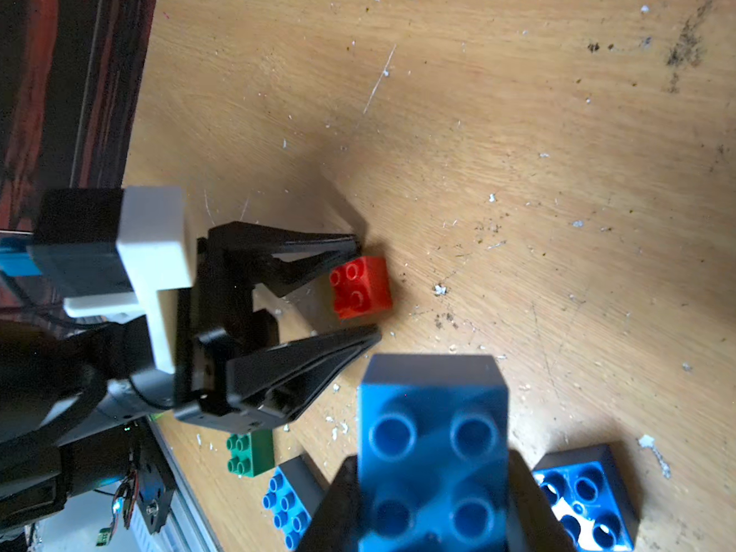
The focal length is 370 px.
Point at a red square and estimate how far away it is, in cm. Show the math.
Location: (358, 279)
Opposite edges: (334, 291), (388, 281)
Apparent span = √((388 − 334)² + (291 − 281)²) = 55 px
Physical span ≈ 3.5 cm
Depth = focal length × physical span / apparent span = 370 × 3.5 / 55 = 23.5 cm
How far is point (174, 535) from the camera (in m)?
0.395
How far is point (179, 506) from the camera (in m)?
0.392
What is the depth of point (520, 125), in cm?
19.0
